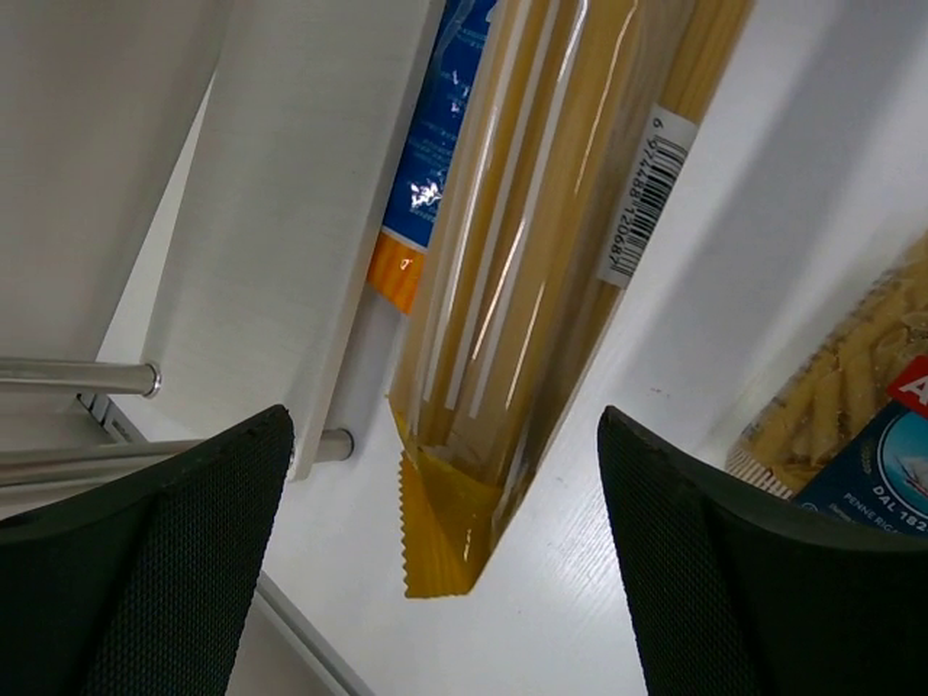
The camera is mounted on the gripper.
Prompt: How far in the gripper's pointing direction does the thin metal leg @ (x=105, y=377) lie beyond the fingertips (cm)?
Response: 17.8 centimetres

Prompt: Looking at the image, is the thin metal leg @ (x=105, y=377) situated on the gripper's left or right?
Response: left

